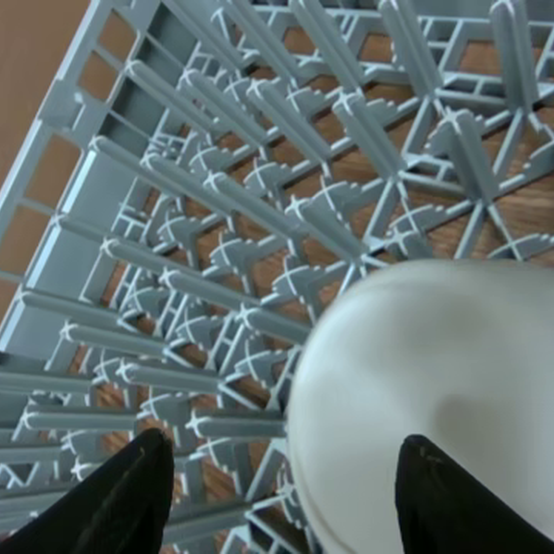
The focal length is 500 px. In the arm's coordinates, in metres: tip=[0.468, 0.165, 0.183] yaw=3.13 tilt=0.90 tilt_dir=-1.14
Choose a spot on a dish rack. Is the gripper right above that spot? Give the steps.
Dish rack: pixel (170, 316)
Spot straight below the gripper: (380, 454)
Offset right in the picture ≈ -0.174 m
Offset up in the picture ≈ 0.085 m
Picture right, in the arm's axes = (cos(yaw), sin(yaw)) = (cos(3.13), sin(3.13)) = (-1.000, 0.012)
Picture up, in the arm's axes = (-sin(yaw), cos(yaw)) = (-0.012, -1.000)
Move = offset right × picture right + offset up × picture up = -0.174 × (-1.000, 0.012) + 0.085 × (-0.012, -1.000) = (0.173, -0.087) m
Target = tip + move = (0.468, 0.165) + (0.173, -0.087) = (0.641, 0.078) m
Length of the move = √(0.173² + (-0.087)²) = 0.194 m
Lined up (within 0.02 m)? 0.194 ≥ 0.02, so no
